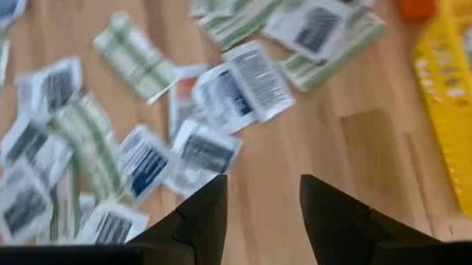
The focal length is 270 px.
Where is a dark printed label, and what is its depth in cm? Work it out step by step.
Location: (117, 225)
Opposite edges: (101, 227), (126, 235)
Size in pixels = √((126 - 101)² + (235 - 227)²) = 26 px
True size ≈ 1.9 cm
Depth = focal length · true size / size in pixels = 270 · 1.9 / 26 = 19.7 cm
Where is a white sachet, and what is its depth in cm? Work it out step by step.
Location: (50, 87)
Opposite edges: (19, 105), (81, 80)
Size in pixels = √((81 - 19)² + (105 - 80)²) = 67 px
True size ≈ 5.4 cm
Depth = focal length · true size / size in pixels = 270 · 5.4 / 67 = 21.8 cm
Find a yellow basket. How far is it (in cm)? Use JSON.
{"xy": [458, 110], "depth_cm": 16.2}
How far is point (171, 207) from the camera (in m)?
0.199
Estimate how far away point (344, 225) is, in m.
0.069
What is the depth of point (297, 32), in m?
0.205
